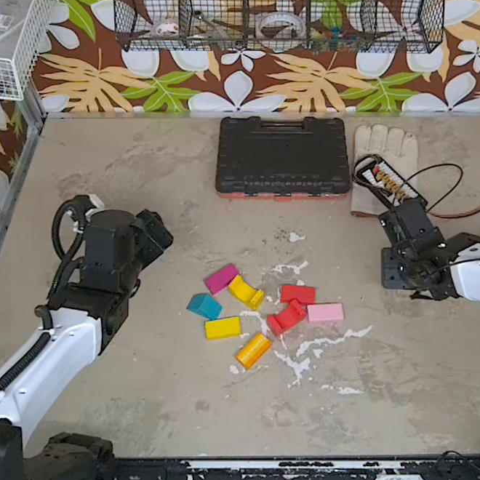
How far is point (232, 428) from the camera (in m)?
0.817
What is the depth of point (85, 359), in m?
0.587
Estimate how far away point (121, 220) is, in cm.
68.8
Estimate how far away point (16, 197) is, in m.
1.122
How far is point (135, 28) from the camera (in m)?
0.994
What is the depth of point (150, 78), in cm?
119.2
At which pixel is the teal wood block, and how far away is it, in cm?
(202, 304), 91.3 cm
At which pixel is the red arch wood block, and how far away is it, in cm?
(277, 324), 89.4 cm
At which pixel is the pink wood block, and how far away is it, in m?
(316, 313), 0.921 m
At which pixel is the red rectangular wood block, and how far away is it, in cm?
(289, 292), 95.4 cm
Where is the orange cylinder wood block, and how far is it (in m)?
(252, 353), 0.877 m
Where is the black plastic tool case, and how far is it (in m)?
(309, 157), 1.103 m
